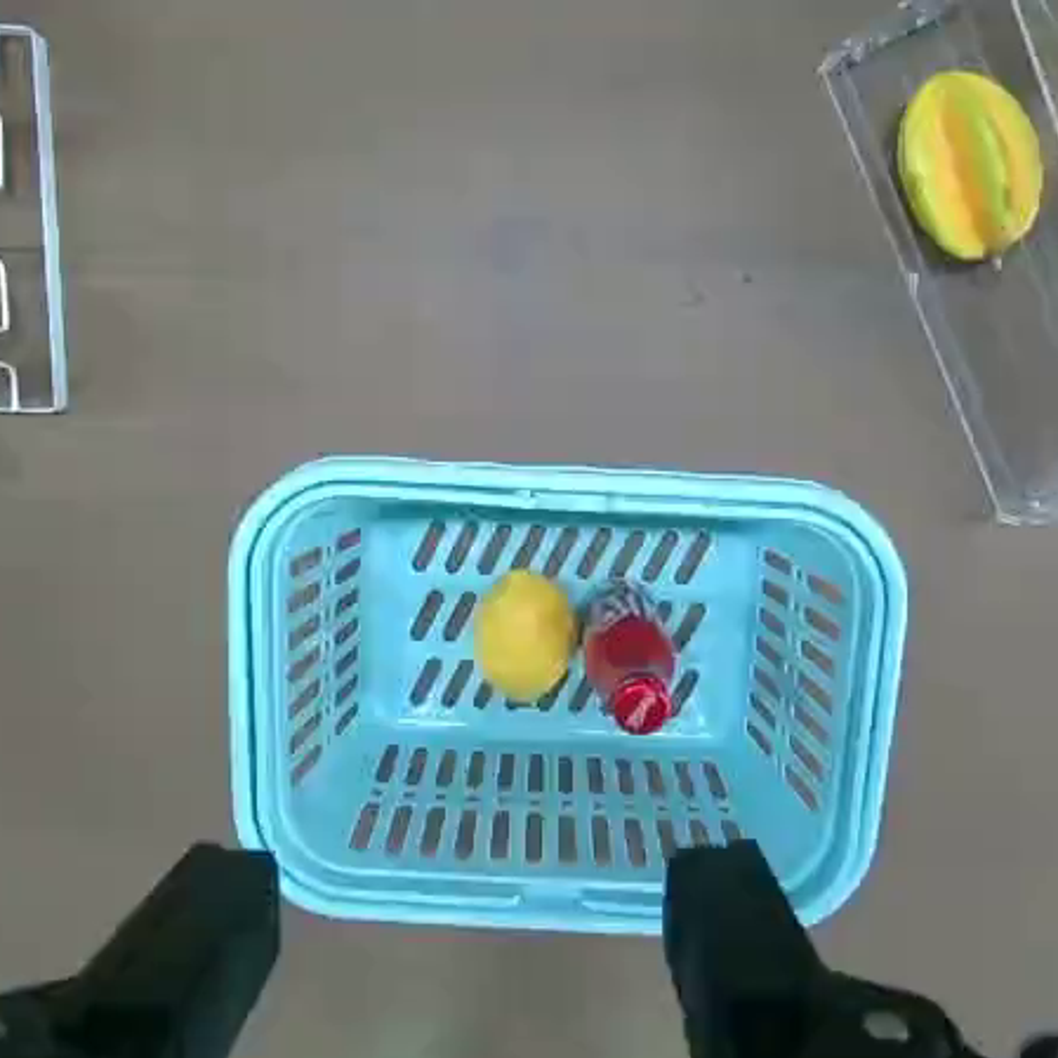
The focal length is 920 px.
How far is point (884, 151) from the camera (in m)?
0.553
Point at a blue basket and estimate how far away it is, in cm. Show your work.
Position in the image: (554, 486)
Endpoints: (230, 683), (896, 715)
Apparent size = sqrt((896 - 230)^2 + (715 - 683)^2) = 667 px
Actual size ≈ 32.1 cm
Distance = focal length * actual size / apparent size = 920 * 32.1 / 667 = 44.3 cm
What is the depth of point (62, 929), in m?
0.665
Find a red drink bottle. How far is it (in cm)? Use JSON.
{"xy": [627, 658], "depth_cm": 46.3}
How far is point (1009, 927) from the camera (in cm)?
65.4
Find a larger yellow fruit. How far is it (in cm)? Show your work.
Position in the image: (969, 161)
Endpoints: (969, 69), (969, 260)
Apparent size = 260 - 69 = 191 px
Actual size ≈ 10.1 cm
Distance = focal length * actual size / apparent size = 920 * 10.1 / 191 = 48.6 cm
